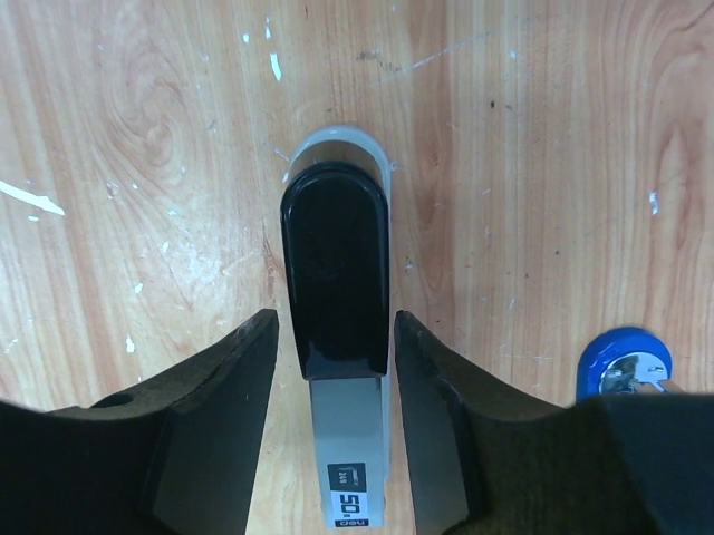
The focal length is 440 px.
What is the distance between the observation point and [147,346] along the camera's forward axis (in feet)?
0.590

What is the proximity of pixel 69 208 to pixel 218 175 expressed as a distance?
0.192ft

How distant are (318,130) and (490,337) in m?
0.109

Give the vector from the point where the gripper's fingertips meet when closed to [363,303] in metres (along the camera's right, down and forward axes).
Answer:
(0.009, -0.009, -0.029)

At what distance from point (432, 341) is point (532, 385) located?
102 millimetres

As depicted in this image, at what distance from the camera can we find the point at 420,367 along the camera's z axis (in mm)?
100

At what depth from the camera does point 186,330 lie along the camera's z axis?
178mm

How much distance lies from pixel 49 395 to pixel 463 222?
18.9 centimetres

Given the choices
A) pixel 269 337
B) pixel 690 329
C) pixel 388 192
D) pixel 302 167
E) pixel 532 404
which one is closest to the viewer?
pixel 532 404

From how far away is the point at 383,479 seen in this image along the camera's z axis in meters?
0.156

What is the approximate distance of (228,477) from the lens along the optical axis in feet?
0.305

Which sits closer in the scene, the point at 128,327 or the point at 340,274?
the point at 340,274

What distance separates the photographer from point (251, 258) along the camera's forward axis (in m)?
0.170

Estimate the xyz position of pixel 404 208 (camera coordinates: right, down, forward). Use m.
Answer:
(0.019, -0.021, 0.167)

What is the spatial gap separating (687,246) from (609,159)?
0.051 m

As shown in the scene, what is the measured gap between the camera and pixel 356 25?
0.148 metres

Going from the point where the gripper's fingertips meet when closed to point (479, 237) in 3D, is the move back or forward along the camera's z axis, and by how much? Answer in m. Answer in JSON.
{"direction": "forward", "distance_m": 0.022}

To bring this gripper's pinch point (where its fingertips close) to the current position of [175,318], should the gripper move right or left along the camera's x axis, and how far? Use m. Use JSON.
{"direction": "left", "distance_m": 0.066}

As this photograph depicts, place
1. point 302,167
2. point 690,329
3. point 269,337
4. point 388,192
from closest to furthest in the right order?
point 302,167, point 269,337, point 388,192, point 690,329

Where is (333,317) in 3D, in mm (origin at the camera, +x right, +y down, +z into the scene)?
(-6, 15, 122)

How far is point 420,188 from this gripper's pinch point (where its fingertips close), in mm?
60

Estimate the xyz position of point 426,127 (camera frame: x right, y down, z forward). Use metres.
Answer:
(0.027, -0.050, 0.158)

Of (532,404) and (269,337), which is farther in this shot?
(269,337)

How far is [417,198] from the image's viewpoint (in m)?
0.166

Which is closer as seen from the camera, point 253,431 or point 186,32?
point 253,431

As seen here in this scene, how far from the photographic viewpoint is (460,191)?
0.542 feet

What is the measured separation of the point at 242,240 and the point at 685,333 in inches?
7.51
